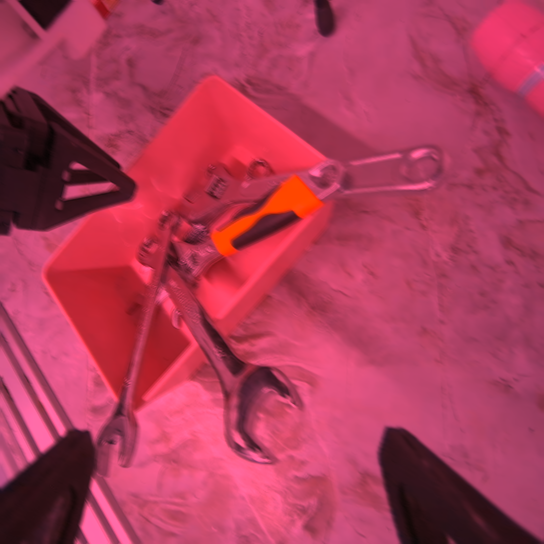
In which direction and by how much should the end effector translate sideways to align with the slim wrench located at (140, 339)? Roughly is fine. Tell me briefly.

81 mm left, approximately.

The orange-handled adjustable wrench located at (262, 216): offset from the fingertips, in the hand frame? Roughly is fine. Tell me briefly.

Approximately 16 mm right, 19 mm up and 161 mm forward.

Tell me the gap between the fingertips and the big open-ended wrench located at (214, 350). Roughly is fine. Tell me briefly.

98 mm.

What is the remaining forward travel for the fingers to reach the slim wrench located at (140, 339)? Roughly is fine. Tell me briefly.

132 mm along the approach axis.

